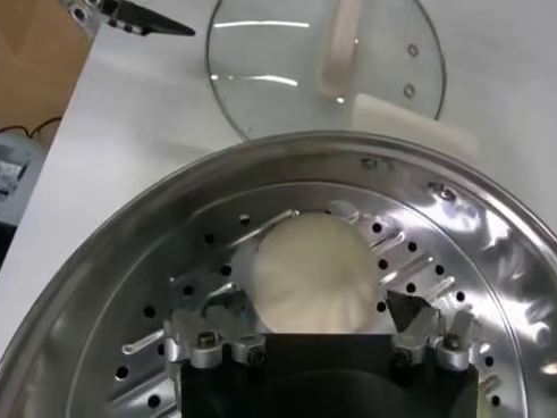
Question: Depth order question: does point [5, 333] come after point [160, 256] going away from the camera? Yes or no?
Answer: yes

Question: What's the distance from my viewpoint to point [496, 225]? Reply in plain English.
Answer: Along the camera's viewing axis, point [496, 225] is 0.200 meters out.

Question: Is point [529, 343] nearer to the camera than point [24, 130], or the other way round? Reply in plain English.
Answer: Point [24, 130] and point [529, 343] differ in depth, and the closer of them is point [529, 343].

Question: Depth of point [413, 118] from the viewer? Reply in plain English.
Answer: The camera sees point [413, 118] at a depth of 0.220 meters.

